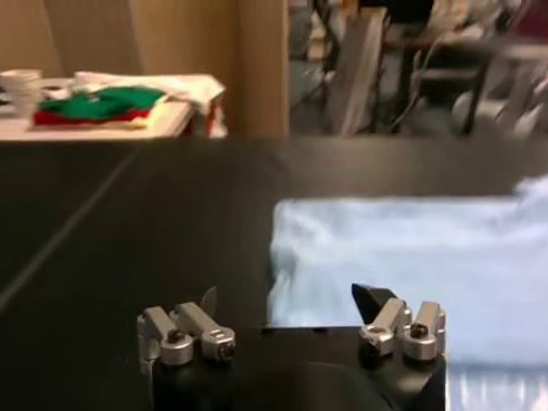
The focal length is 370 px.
d(the surface at (160, 86), the surface at (98, 315)) (centimetres) = 78
d(the surface at (41, 285), the surface at (276, 69)) (centimetres) = 126
d(the surface at (477, 315), the surface at (21, 294)) (centimetres) = 41
distance camera to the surface at (98, 315) (centimetres) = 31
